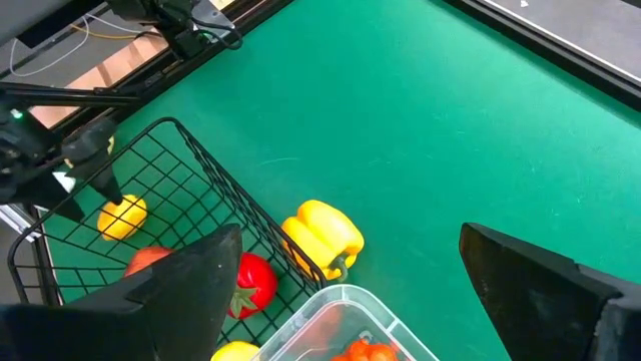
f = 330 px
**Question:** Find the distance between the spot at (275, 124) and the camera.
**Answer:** 49.3 centimetres

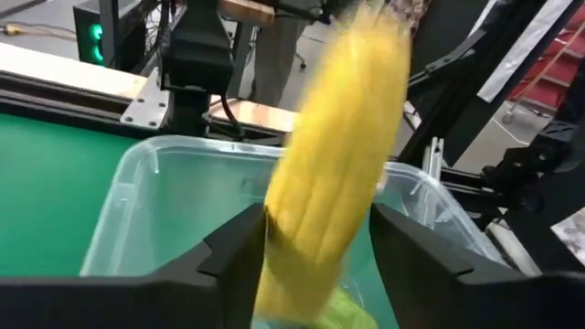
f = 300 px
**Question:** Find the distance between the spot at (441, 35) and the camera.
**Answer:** 280.1 centimetres

